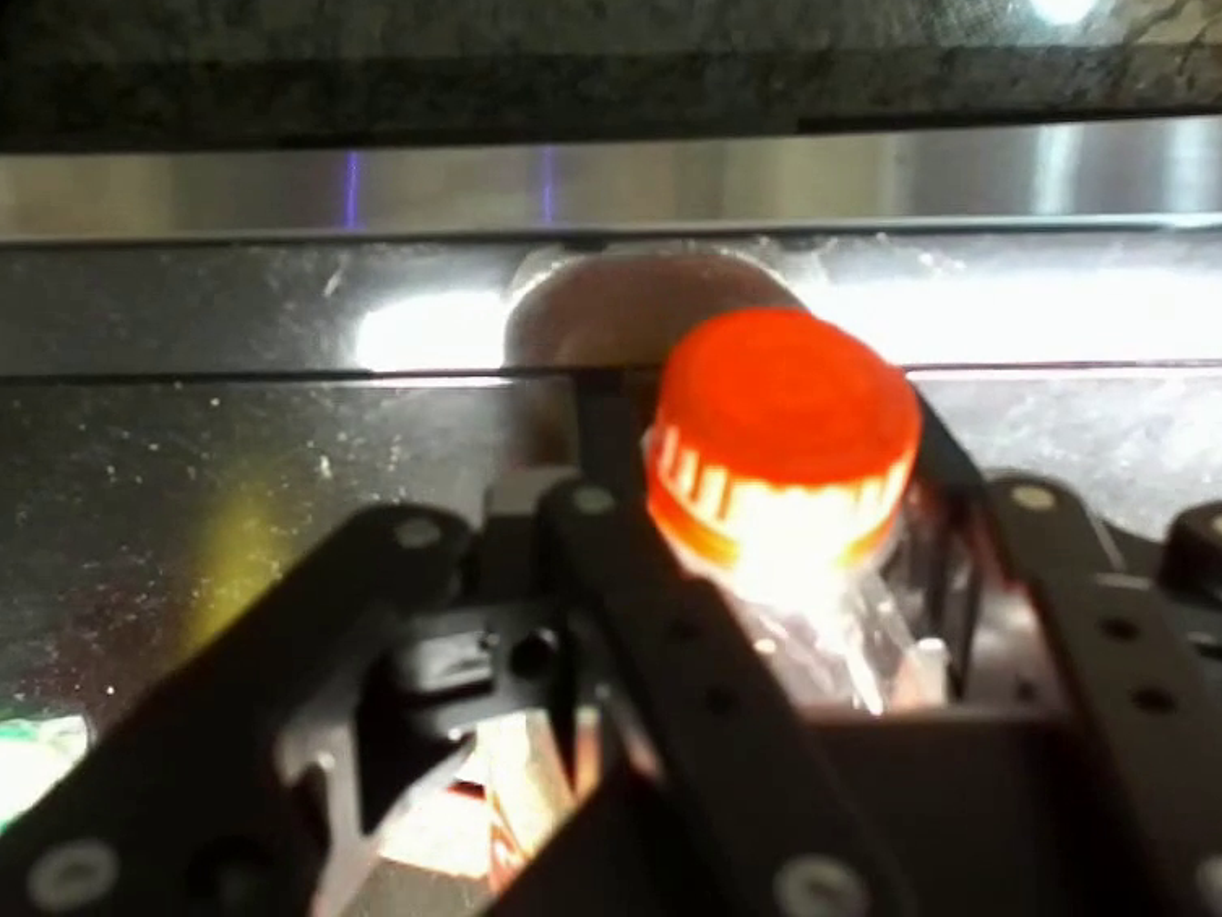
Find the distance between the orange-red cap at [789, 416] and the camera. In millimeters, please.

145 mm

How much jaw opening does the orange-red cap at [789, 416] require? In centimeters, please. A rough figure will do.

3 cm

